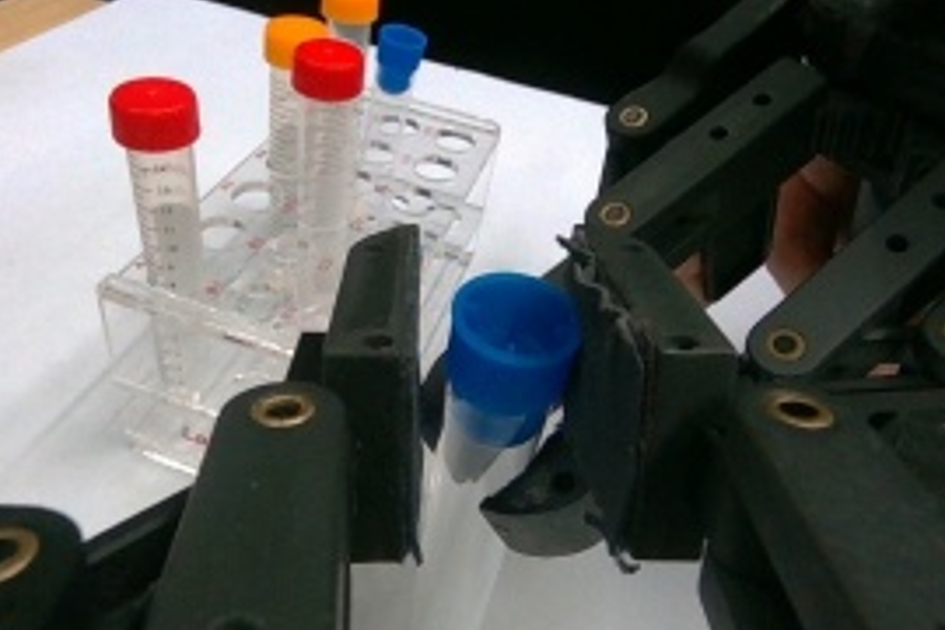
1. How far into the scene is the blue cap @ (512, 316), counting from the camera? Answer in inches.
3.8 in.
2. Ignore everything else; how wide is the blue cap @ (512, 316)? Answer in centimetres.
1.5 cm.
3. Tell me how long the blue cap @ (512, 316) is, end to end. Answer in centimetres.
2.2 cm.
